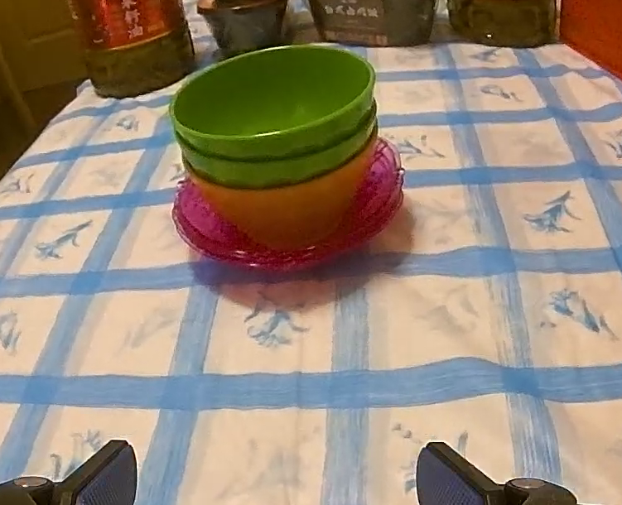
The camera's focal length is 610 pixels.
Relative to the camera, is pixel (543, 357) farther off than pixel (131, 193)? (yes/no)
no
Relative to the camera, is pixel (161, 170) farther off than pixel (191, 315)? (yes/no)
yes
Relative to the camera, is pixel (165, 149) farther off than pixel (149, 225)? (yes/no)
yes
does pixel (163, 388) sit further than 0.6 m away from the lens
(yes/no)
no
